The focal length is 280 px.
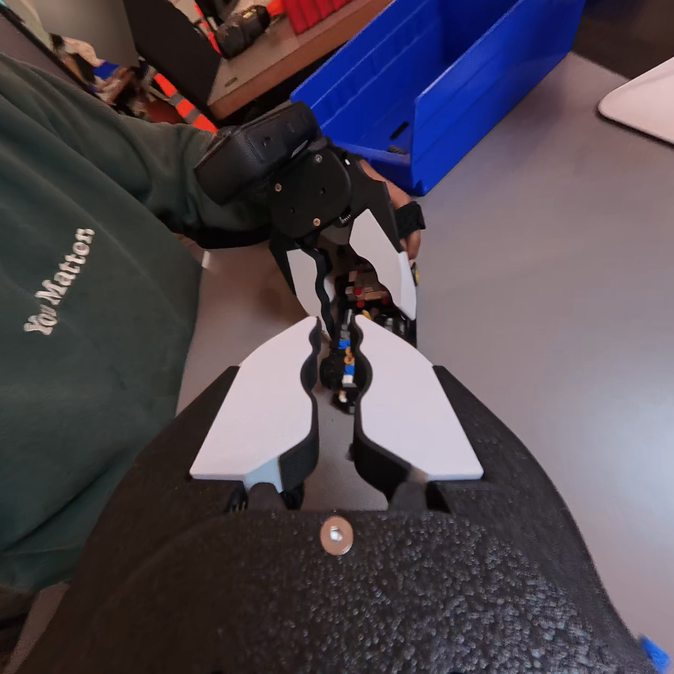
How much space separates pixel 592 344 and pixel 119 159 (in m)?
0.506

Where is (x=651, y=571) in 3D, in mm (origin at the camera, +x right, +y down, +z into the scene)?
(156, 116, 140)

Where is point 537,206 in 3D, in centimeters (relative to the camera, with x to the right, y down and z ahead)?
(18.7, -12.2, 26.4)

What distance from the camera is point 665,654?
12.5 cm

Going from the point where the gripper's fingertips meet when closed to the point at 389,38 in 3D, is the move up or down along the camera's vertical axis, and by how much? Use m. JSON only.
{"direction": "up", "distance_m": 0.407}

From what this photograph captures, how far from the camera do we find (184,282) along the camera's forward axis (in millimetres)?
393

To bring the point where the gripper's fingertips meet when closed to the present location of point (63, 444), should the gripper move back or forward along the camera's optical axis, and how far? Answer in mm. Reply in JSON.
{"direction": "forward", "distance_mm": 108}

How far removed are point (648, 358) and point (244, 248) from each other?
442 mm

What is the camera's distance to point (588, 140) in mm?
276

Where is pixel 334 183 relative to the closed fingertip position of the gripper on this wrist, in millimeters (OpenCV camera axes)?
(-2, -104, 61)

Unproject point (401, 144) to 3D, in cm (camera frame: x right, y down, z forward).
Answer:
(8.8, -26.5, 38.9)

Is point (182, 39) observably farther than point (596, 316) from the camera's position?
Yes

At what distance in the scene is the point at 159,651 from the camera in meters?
0.038

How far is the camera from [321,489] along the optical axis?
8.59 inches

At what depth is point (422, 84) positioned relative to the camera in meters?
0.447

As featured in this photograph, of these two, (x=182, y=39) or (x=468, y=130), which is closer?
(x=468, y=130)

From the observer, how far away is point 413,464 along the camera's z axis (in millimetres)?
65

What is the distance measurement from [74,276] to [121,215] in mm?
96

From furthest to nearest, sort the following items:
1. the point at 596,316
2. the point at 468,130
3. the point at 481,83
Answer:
the point at 468,130, the point at 481,83, the point at 596,316

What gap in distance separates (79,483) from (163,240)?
0.935 feet

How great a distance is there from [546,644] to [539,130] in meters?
0.423

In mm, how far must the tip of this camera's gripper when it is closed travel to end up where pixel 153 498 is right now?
102

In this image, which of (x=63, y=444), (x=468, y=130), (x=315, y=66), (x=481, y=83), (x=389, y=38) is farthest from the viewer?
(x=315, y=66)

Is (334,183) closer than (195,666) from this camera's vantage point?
No

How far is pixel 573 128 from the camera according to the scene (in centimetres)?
29.0

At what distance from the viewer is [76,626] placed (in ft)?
0.140

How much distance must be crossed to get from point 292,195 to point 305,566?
232 millimetres
